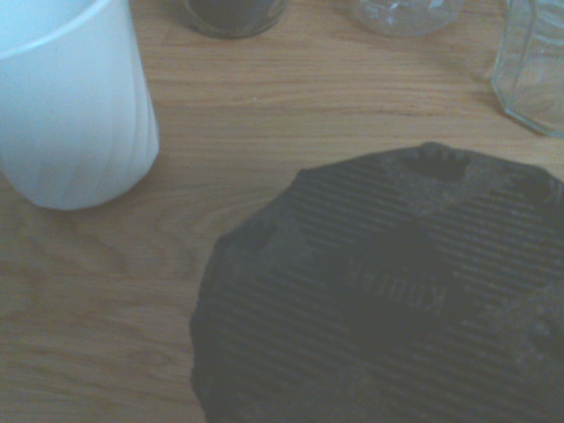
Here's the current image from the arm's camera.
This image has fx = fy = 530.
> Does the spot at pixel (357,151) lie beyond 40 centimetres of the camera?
No
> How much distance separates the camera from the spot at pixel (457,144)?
0.274 metres
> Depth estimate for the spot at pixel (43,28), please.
0.253 metres
